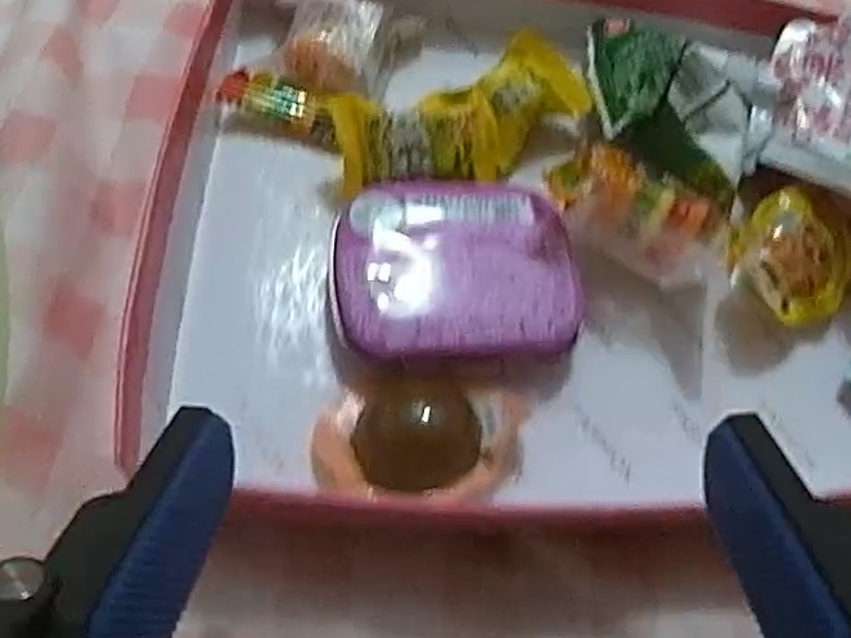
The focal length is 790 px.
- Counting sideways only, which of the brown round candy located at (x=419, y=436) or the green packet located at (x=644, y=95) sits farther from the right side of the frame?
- the brown round candy
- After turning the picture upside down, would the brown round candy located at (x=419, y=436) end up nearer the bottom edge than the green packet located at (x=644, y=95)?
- no
